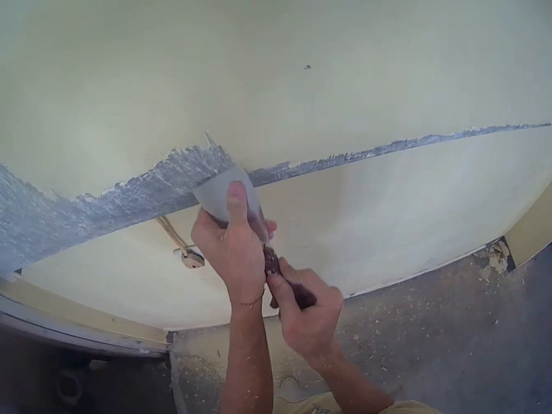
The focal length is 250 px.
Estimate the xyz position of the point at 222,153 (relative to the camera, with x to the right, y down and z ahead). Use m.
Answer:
(-0.053, -0.054, 0.249)

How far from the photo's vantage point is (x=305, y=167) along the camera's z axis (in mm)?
289

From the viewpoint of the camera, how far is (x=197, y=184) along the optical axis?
0.895 ft

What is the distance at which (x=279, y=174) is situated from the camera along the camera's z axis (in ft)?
0.95

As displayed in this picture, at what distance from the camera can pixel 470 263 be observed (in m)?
1.27

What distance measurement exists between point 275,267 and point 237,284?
0.05 meters

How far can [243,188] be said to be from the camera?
266 millimetres

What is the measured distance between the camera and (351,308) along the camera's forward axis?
128.6 centimetres

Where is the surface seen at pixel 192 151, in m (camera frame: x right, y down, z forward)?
(-0.081, -0.055, 0.238)

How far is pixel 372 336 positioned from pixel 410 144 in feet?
4.13

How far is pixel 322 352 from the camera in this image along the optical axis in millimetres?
260

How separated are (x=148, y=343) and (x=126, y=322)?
1.083 ft

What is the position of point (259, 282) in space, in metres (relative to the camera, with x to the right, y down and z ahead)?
(-0.017, 0.078, 0.253)

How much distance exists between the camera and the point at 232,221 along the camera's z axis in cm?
24.9

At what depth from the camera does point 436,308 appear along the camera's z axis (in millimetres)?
1200

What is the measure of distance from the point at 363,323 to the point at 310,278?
1216 millimetres
